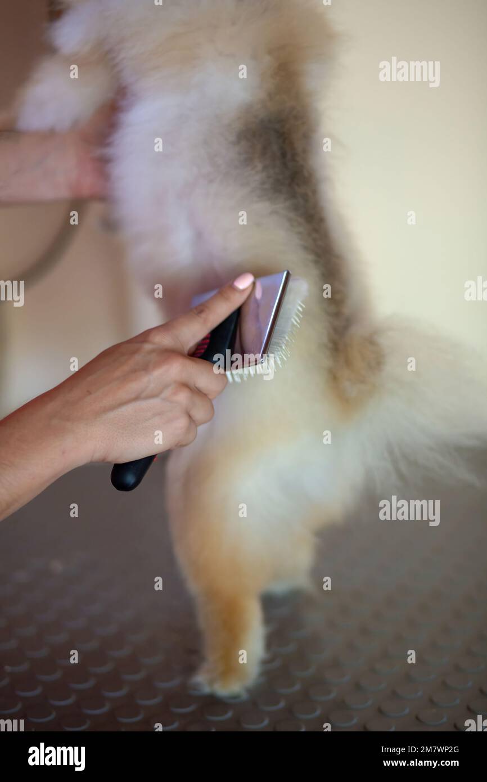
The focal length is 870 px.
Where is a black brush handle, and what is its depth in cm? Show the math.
Position in the image: (212, 350)
Opposite edges: (118, 489), (238, 310)
Apparent size = √((238 - 118)² + (489 - 310)²) = 216 px
Real size ≈ 14.5 cm
Distance from the camera = focal length · real size / apparent size = 870 · 14.5 / 216 = 58.4 cm
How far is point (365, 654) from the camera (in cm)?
66.7
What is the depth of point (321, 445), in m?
0.669
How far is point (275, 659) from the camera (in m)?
0.669
